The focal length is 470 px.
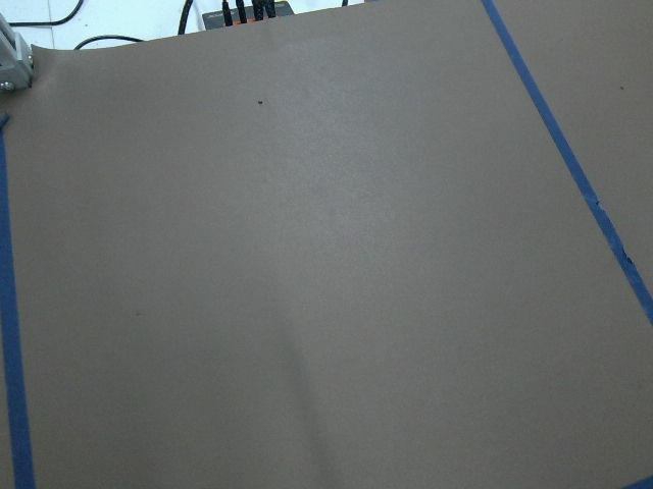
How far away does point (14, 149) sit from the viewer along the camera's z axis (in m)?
0.329

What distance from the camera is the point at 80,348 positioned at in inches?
11.14

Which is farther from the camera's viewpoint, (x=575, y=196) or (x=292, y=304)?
(x=575, y=196)

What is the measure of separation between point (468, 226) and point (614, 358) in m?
0.126

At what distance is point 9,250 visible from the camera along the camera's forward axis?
30.2 centimetres

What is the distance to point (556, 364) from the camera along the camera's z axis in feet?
0.989

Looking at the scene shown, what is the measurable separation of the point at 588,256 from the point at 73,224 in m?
0.352

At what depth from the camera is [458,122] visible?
365mm

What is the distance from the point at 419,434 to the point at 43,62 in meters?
0.374

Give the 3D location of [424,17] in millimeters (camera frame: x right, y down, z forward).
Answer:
(83, -192, 402)

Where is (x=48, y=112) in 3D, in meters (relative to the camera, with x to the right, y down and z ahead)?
(-0.202, -0.095, 0.341)

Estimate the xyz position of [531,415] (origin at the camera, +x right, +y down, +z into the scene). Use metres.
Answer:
(0.124, 0.106, 0.288)

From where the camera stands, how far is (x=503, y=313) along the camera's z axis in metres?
0.311

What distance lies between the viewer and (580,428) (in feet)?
0.944

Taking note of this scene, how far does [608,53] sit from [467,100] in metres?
0.142

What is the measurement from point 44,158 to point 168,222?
0.102 metres

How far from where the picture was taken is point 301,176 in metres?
0.337

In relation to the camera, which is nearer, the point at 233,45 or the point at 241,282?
the point at 241,282

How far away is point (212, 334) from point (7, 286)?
0.433 feet

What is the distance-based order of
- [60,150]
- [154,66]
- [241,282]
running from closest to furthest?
1. [241,282]
2. [60,150]
3. [154,66]

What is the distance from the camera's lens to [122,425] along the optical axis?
26.9cm

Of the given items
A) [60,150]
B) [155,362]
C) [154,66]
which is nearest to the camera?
[155,362]

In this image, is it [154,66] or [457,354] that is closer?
[457,354]
